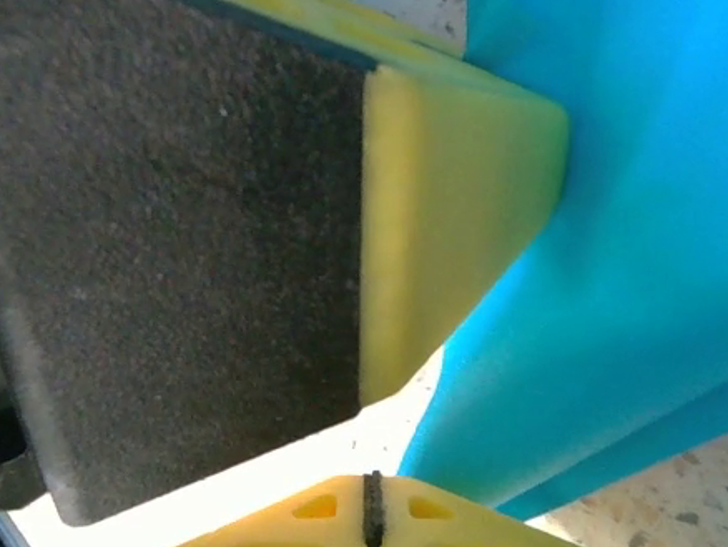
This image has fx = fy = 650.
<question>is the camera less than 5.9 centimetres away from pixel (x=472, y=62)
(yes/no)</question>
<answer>no</answer>
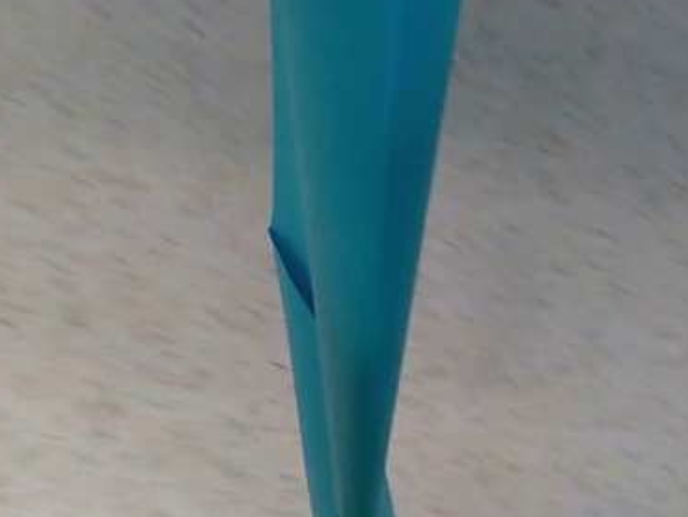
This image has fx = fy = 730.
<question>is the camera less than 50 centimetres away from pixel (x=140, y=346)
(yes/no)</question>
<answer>yes</answer>
